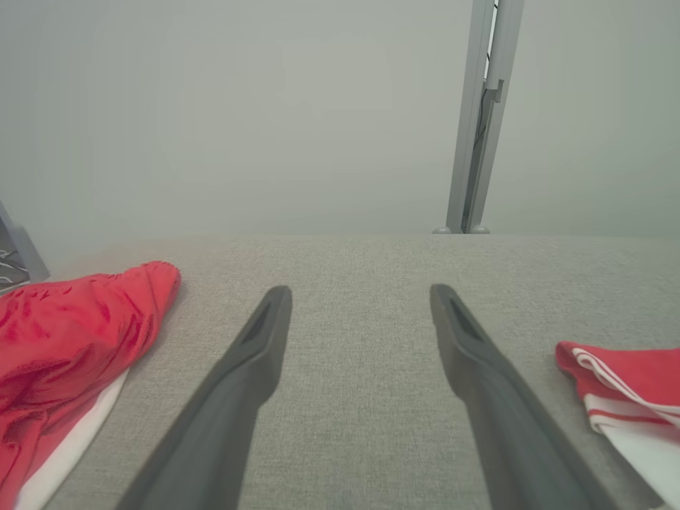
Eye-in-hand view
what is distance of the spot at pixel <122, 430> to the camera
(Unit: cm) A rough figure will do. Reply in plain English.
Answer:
The depth of the spot at pixel <122, 430> is 20 cm.
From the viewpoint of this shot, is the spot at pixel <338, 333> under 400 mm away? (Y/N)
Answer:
Y
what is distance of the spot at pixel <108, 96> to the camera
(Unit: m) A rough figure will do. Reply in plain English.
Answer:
The spot at pixel <108, 96> appears at a camera distance of 0.64 m.
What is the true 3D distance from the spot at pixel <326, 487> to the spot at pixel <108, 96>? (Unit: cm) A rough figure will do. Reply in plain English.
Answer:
The distance separating the spot at pixel <326, 487> and the spot at pixel <108, 96> is roughly 74 cm.
